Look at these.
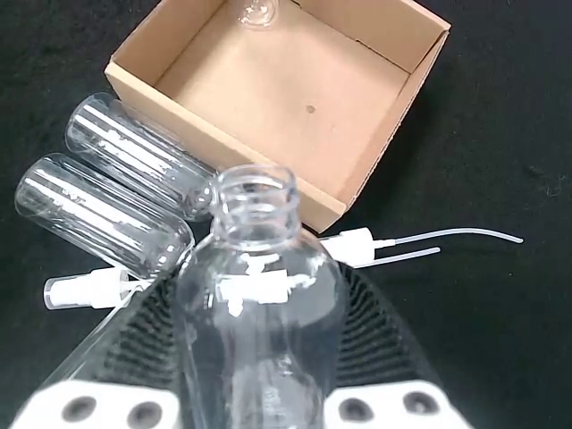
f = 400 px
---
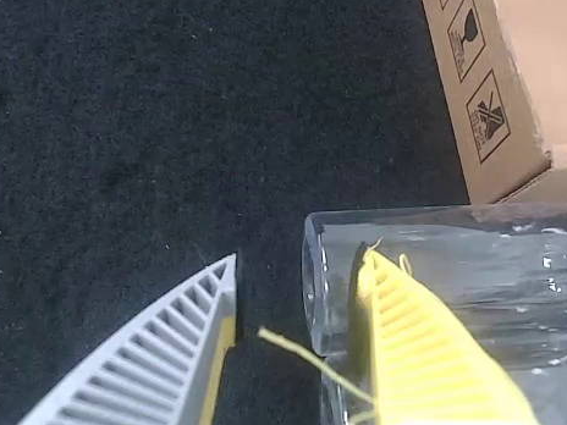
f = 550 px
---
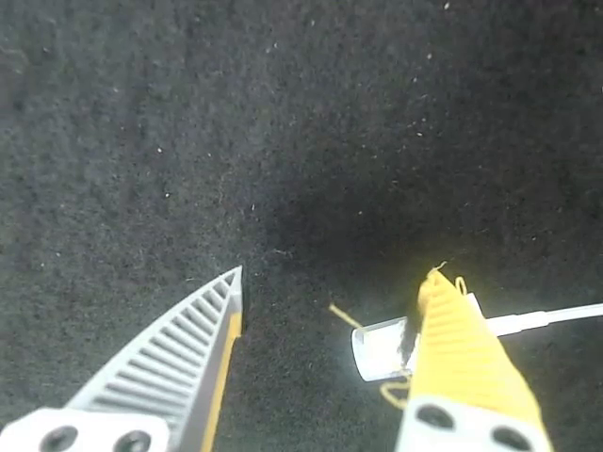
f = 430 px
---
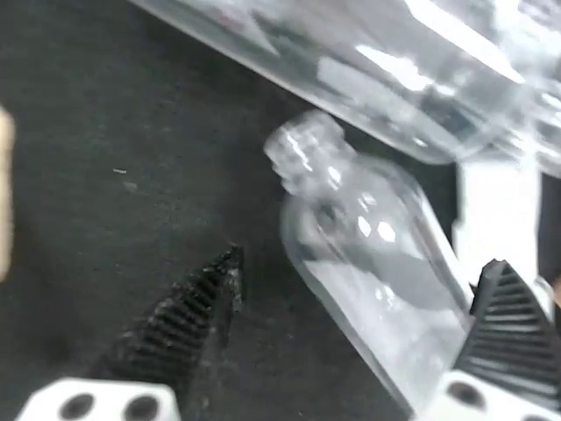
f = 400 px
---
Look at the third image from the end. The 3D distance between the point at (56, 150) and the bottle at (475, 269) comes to 15.3 centimetres.
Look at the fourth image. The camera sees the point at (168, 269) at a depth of 14.5 centimetres.
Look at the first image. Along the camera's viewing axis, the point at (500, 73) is 31.5 centimetres out.
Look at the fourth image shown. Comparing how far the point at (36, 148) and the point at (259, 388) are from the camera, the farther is the point at (259, 388).
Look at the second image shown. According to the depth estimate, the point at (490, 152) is 18.9 centimetres from the camera.
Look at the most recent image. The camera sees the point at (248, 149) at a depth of 12.6 centimetres.
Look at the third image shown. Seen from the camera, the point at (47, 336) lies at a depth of 15.3 centimetres.
